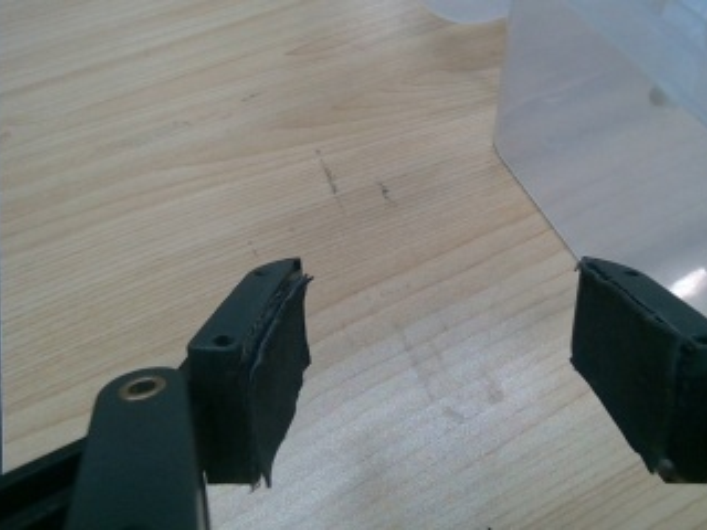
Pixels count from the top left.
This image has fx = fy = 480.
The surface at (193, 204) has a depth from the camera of 22.6 cm.
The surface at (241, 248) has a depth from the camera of 21.0 cm.
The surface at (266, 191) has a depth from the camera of 22.5 cm.
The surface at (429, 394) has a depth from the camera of 16.8 cm.
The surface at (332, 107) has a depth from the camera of 25.0 cm.
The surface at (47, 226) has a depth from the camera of 22.8 cm.
